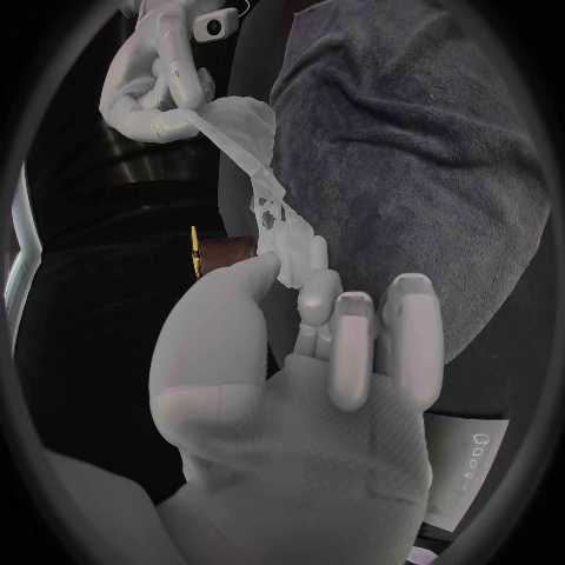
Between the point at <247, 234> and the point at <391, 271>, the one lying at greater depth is the point at <247, 234>.
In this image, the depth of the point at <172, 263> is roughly 78 centimeters.
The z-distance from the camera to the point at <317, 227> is 16 centimeters.
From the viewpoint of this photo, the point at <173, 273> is 77 centimeters away.
